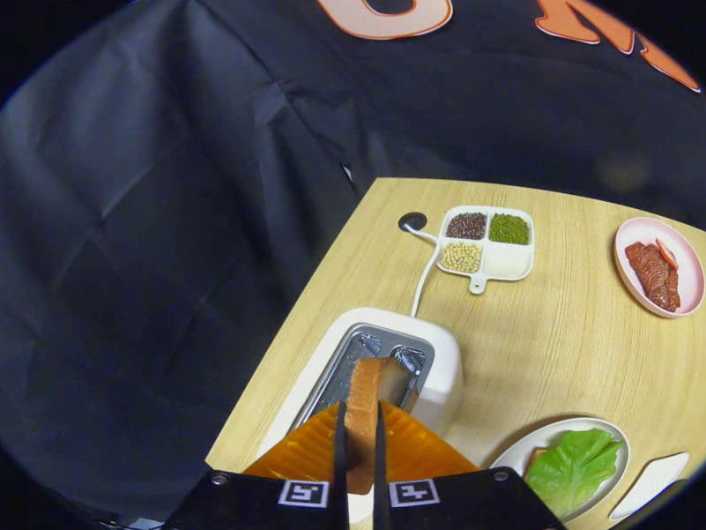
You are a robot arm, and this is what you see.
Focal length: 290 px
Is there a white plate in view? (yes/no) Yes.
Check whether the camera can see a white toaster. (yes/no) Yes.
